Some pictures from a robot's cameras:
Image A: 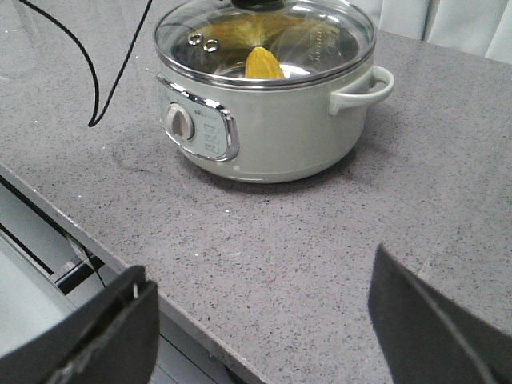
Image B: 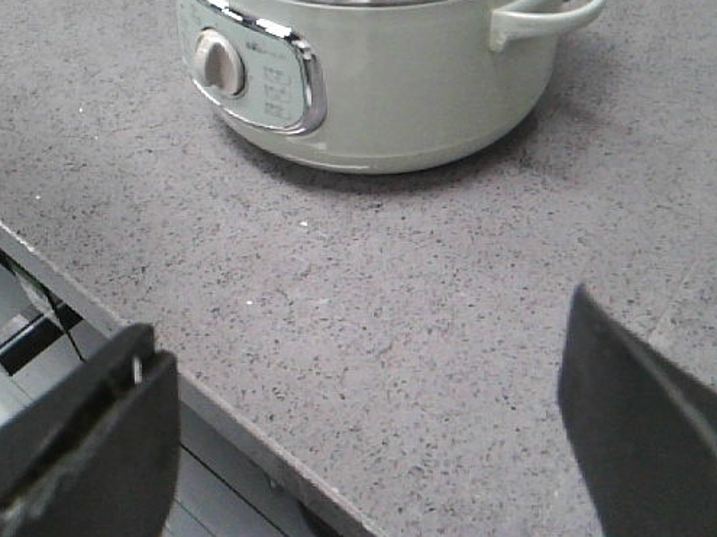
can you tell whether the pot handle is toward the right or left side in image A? Right
